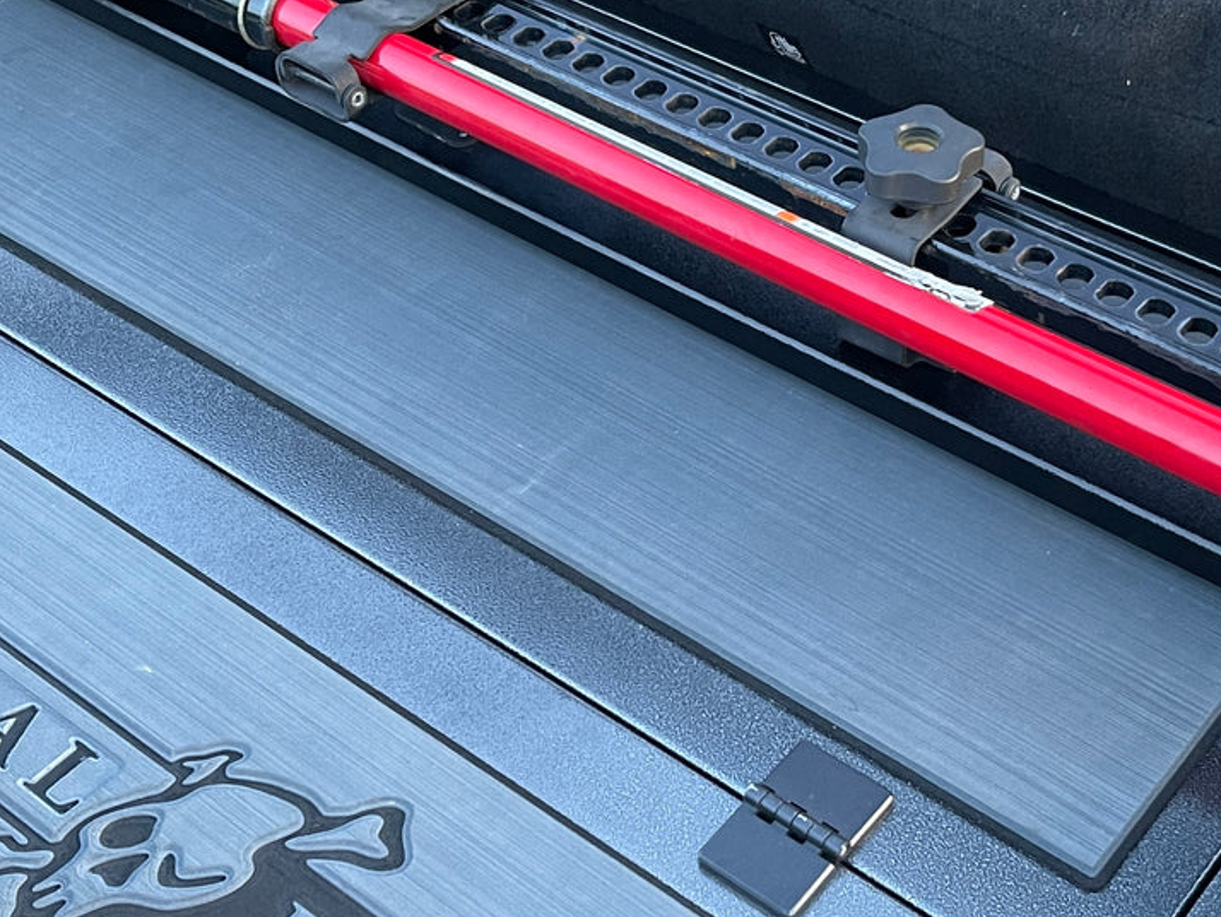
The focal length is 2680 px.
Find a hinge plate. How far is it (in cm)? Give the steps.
Pixel: (796, 830)
Opposite edges: (734, 887), (862, 774)
Apparent size = √((862 − 734)² + (887 − 774)²) = 171 px
True size ≈ 8.6 cm
Depth = focal length × true size ÷ apparent size = 2680 × 8.6 ÷ 171 = 134.8 cm
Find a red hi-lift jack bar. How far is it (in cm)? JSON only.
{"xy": [946, 319], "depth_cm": 141.3}
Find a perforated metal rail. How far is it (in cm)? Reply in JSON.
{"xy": [833, 170], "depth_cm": 150.0}
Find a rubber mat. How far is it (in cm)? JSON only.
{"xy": [585, 420], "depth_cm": 152.3}
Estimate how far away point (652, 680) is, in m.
1.403
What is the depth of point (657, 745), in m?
1.378
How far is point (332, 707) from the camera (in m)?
1.403
